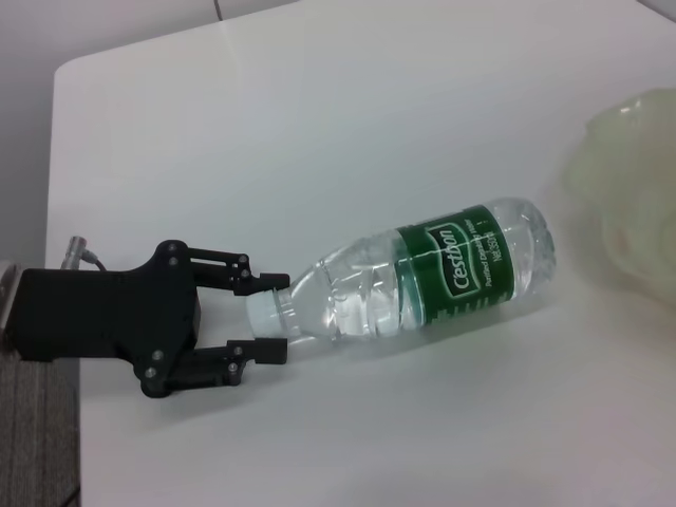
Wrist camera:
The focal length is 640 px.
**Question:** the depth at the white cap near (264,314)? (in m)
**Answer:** ~0.352 m

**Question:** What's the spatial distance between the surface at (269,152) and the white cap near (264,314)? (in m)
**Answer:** ~0.227 m

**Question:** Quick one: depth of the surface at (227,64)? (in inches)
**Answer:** ~26.3 in

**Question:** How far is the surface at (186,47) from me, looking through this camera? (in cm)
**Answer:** ~71.0 cm

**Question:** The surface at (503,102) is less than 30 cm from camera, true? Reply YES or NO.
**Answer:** NO

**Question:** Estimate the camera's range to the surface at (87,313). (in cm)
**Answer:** ~32.0 cm

